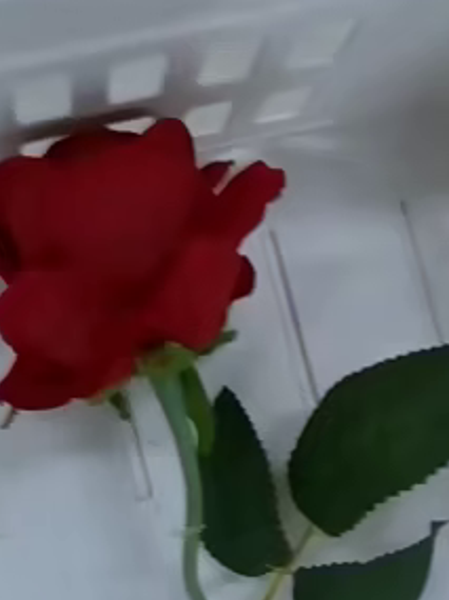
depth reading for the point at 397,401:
25cm.
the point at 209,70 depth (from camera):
21cm.
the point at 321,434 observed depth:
25cm.
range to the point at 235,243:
20cm.
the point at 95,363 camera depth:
20cm.
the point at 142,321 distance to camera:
19cm.
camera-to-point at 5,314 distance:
20cm.
